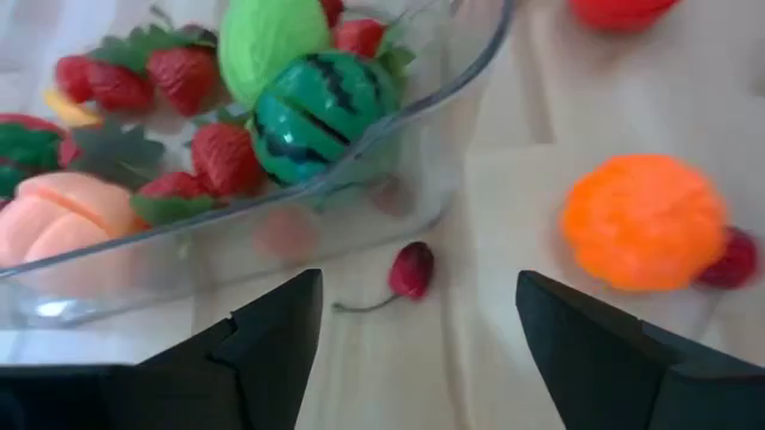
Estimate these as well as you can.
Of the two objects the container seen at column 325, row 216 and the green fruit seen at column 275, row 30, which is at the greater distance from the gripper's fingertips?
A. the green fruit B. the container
A.

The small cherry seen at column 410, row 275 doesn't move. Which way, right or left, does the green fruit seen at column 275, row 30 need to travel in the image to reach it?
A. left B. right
B.

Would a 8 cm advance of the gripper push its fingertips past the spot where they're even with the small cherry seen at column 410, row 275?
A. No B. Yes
B.

